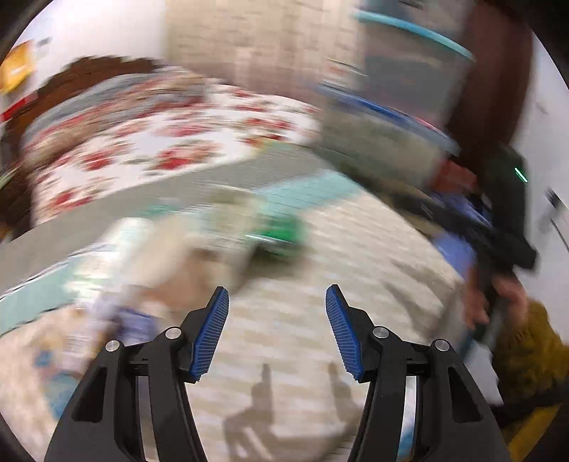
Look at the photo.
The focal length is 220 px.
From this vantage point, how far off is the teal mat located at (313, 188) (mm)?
about 426 mm

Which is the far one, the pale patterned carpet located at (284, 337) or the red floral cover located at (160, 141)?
the red floral cover

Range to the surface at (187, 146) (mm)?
about 665 mm

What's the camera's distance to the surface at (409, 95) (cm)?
about 45.4 cm

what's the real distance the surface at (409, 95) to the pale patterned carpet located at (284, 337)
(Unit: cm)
about 69.3 cm

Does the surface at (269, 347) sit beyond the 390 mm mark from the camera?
no

